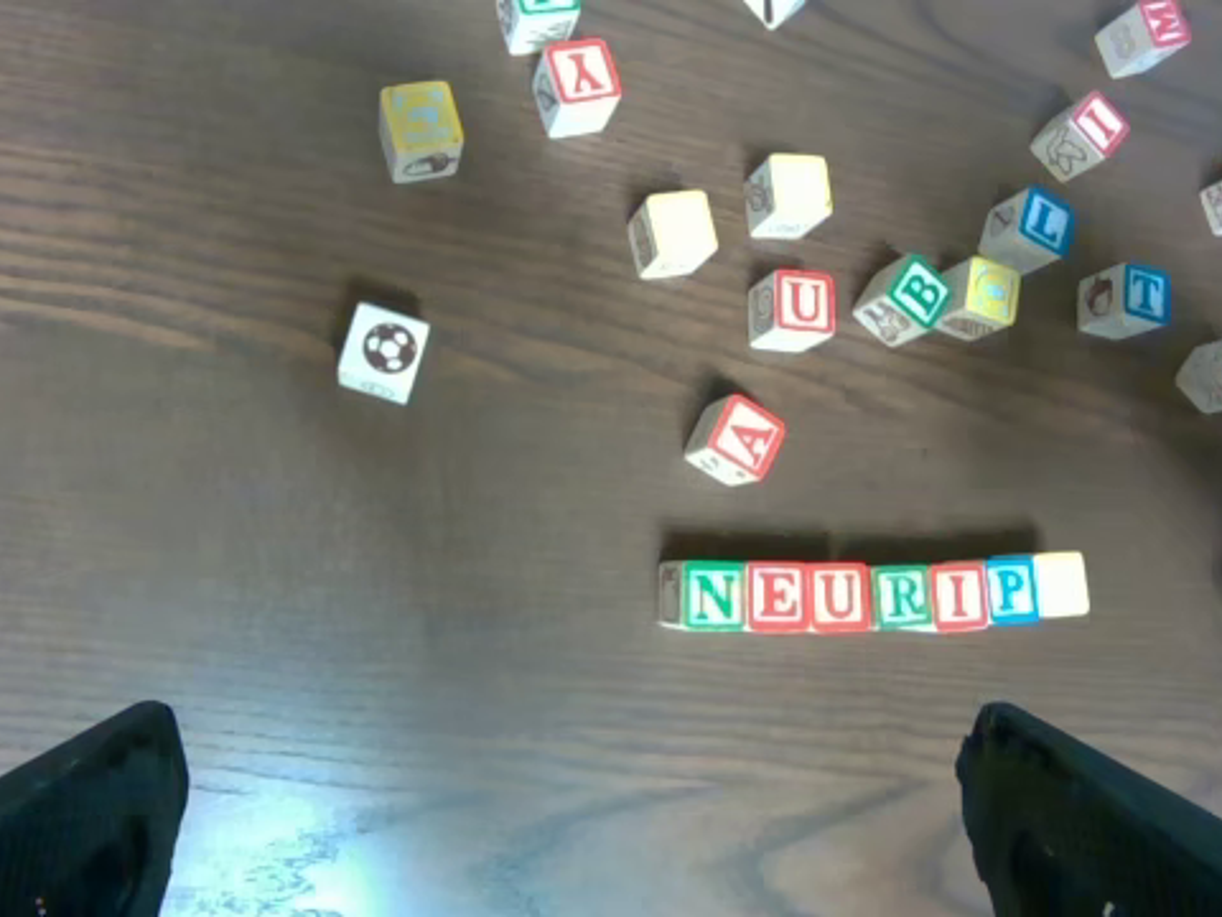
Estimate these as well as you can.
**If a box is put right beside the red-faced cube near (795, 294) on its right-hand side in the picture, is it horizontally closer to the yellow-faced cube near (421, 131) than the red-faced cube near (795, 294) is? Return JSON.**
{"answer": "no"}

**If a laser pointer's dot moved from the yellow-faced cube near (421, 131) to the red-faced cube near (795, 294) on a screen displaying this picture, would it travel right or left? Return JSON.**
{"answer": "right"}

